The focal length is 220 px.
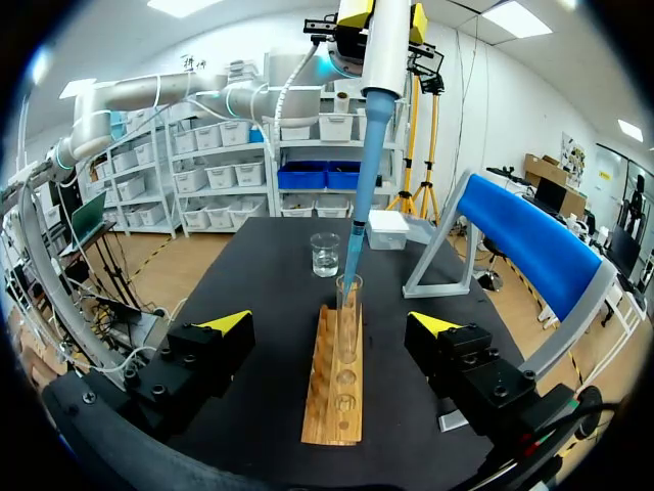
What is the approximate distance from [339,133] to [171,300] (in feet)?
6.22

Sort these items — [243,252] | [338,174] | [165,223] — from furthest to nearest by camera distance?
1. [165,223]
2. [338,174]
3. [243,252]

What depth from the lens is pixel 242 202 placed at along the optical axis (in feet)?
7.06

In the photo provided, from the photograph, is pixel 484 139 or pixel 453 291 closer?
pixel 453 291

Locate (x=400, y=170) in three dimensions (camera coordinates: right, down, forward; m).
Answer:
(0.735, -0.740, 2.148)

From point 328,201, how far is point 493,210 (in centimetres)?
202.2

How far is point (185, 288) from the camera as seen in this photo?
1441mm

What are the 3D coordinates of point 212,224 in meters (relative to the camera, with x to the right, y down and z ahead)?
(-1.263, -0.159, 2.034)

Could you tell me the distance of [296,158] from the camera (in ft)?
7.45

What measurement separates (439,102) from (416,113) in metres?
0.85

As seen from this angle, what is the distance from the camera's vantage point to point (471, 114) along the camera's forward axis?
1.86 metres

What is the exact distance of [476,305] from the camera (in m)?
0.38

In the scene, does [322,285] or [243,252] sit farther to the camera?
[243,252]

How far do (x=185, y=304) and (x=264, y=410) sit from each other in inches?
11.66

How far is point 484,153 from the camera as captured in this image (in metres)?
2.08

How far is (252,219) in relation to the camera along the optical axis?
2.499ft

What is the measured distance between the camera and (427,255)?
379 mm
